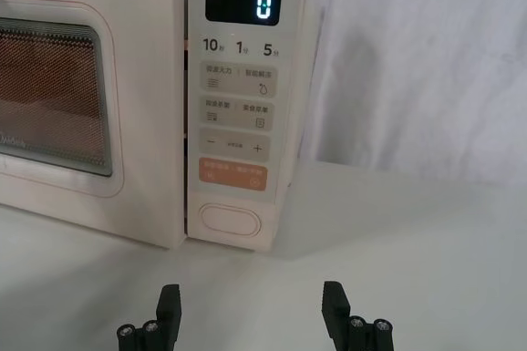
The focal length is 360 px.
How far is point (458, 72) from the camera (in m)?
0.544
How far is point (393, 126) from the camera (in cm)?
59.4
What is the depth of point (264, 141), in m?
0.286
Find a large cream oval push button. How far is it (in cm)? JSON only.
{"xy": [222, 218], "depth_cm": 32.7}
